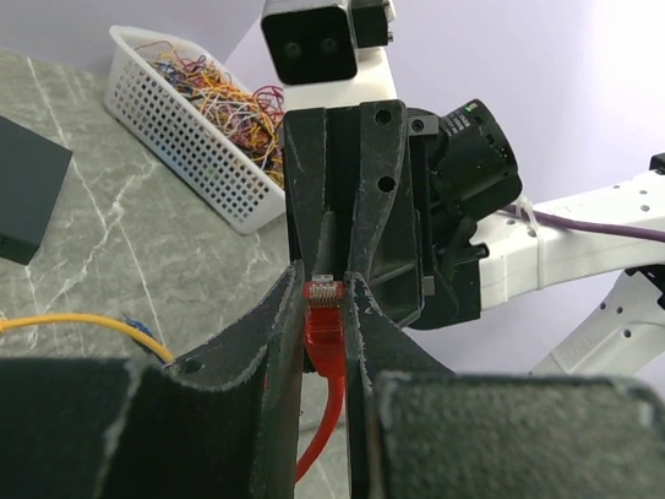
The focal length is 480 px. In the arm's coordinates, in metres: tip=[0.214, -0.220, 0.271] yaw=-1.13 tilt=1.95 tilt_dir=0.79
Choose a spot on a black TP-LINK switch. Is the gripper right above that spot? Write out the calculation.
Black TP-LINK switch: at (11, 171)
Where the gripper would land: below the picture
Offset right in the picture ≈ -0.200 m
Offset up in the picture ≈ 0.274 m
Picture right, in the arm's axes = (cos(yaw), sin(yaw)) = (cos(-1.13), sin(-1.13)) = (0.427, -0.904)
Picture up, in the arm's axes = (-sin(yaw), cos(yaw)) = (0.904, 0.427)
Move = offset right × picture right + offset up × picture up = -0.200 × (0.427, -0.904) + 0.274 × (0.904, 0.427) = (0.162, 0.298) m
Goal = tip + move = (0.214, -0.220) + (0.162, 0.298) = (0.376, 0.078) m
Distance to move = √(0.162² + 0.298²) = 0.339 m
Lined up (within 0.02 m)? 0.339 ≥ 0.02, so no
